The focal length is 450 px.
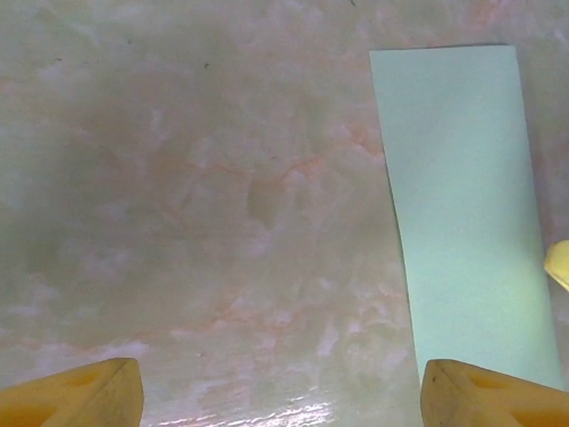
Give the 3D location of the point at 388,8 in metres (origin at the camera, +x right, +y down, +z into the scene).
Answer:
(0.049, -0.097, 0.211)

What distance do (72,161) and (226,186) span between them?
5.5cm

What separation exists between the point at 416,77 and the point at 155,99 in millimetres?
127

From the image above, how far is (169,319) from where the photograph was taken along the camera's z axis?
0.524 feet

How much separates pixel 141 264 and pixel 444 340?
151 mm

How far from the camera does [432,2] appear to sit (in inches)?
8.82

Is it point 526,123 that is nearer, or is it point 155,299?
point 155,299

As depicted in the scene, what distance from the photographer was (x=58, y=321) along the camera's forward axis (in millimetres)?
143

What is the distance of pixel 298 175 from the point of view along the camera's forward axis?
0.185 meters

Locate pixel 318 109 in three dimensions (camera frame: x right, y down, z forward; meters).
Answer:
(0.014, -0.044, 0.191)

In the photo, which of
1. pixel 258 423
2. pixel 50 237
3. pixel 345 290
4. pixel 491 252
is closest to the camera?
pixel 50 237

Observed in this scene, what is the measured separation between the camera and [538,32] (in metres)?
0.262

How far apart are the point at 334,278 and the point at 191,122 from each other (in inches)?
3.45

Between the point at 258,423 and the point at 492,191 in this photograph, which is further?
the point at 492,191

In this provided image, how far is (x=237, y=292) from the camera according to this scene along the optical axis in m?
0.172

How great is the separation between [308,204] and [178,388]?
3.42 inches

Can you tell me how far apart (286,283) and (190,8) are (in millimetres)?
113

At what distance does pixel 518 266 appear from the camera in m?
0.247

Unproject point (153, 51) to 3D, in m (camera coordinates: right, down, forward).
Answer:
(-0.047, -0.059, 0.160)

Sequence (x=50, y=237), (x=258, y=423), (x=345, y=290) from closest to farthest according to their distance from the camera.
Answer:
(x=50, y=237) < (x=258, y=423) < (x=345, y=290)

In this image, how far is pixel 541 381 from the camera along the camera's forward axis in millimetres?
253

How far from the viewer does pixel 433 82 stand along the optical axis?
0.222 m

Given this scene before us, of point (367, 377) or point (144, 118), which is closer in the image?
point (144, 118)
